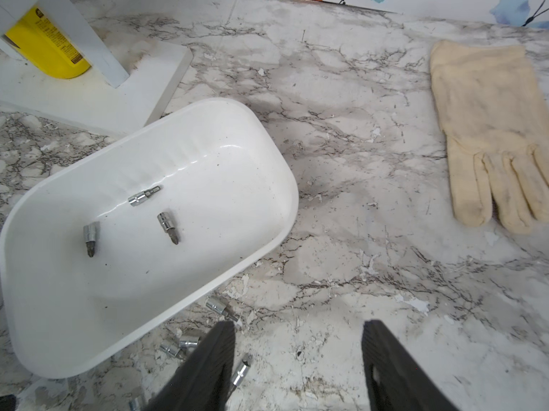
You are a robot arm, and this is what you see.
To centre the cream glove in the shot, which way should the camera pan, right or left? Answer: Right
Would the cream glove be cut away before the middle if you cropped the photo bit by bit from its right side? Answer: Yes
